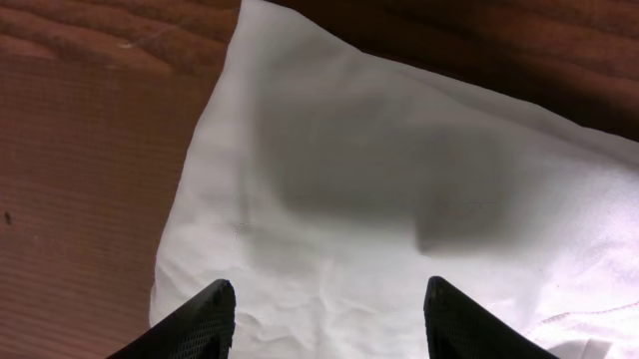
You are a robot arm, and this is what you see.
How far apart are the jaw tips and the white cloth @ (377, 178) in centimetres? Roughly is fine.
6
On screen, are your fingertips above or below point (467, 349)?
above
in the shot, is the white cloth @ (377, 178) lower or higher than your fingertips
higher
